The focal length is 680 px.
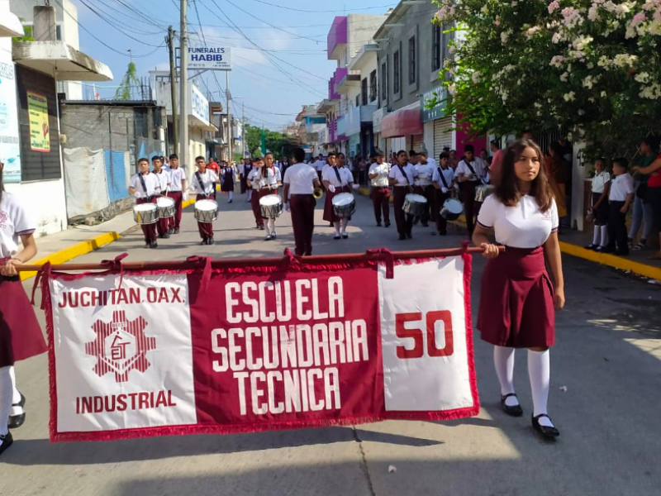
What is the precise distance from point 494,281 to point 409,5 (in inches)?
1047

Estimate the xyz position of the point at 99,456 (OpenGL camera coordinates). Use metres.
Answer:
(-1.33, -1.20, -3.94)

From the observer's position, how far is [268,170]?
1453cm

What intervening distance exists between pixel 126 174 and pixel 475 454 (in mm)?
20371

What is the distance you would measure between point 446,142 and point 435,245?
13.0 metres

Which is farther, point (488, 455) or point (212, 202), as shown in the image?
point (212, 202)

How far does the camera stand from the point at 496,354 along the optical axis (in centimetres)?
444

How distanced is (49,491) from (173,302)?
115cm

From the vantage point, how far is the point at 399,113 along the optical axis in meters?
28.0

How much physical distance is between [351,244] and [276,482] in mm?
9603

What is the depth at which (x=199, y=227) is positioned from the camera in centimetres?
1349

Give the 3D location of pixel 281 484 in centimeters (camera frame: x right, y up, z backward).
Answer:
(-26, -123, -355)

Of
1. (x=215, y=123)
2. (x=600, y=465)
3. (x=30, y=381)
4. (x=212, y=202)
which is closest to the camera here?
(x=600, y=465)

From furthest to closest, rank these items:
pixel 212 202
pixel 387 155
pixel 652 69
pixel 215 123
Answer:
pixel 215 123 > pixel 387 155 > pixel 212 202 > pixel 652 69

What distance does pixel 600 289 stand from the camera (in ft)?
28.3

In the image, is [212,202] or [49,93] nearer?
[212,202]

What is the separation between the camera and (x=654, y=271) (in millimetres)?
9305

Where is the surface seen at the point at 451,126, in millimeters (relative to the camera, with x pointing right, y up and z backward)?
(4258, 4287, -24031)

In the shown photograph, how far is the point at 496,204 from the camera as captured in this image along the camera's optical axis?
4113 millimetres

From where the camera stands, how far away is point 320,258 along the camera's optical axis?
3883 mm

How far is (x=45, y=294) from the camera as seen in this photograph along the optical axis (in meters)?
3.76

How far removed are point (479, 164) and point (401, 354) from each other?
1058 centimetres
